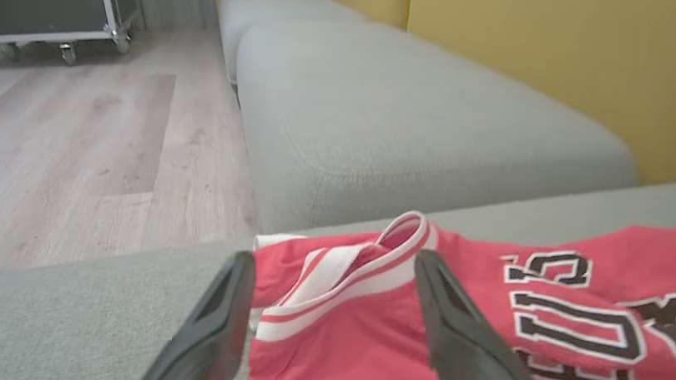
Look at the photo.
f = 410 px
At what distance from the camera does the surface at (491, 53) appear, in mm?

1063 millimeters.

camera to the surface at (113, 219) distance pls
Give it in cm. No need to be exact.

97 centimeters.

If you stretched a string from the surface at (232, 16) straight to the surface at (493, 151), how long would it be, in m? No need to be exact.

1.50 meters.

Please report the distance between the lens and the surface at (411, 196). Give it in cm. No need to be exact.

52 centimeters.

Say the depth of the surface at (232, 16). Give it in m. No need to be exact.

1.74 meters.

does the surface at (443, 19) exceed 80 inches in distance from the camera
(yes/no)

No.

